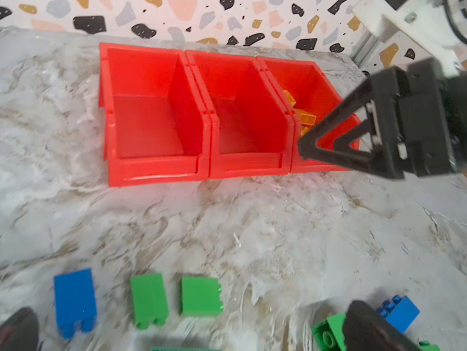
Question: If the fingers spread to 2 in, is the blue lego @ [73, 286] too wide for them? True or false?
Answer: False.

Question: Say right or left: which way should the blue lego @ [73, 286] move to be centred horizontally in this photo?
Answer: Right.

